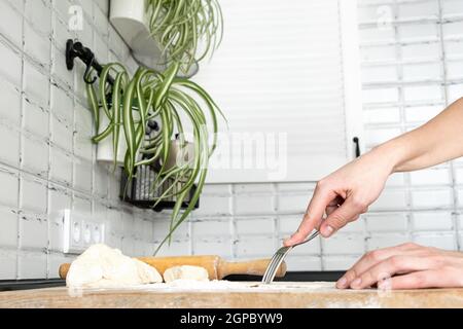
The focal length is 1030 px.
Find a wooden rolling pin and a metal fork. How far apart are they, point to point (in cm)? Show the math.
Wooden rolling pin: at (206, 262), depth ≈ 181.4 cm
Metal fork: at (280, 259), depth ≈ 171.0 cm
Difference across the image ≈ 12.7 cm
Depth difference = 181.4 - 171.0 = 10.4 cm
Total distance = √(difference across the image² + depth difference²) = √(12.7² + 10.4²) = 16.4 cm
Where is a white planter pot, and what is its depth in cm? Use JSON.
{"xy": [108, 146], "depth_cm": 221.8}
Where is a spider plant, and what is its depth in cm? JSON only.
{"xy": [172, 122], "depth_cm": 219.3}
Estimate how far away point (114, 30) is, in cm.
242.7
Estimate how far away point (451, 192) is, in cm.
269.3
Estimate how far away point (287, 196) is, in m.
2.726
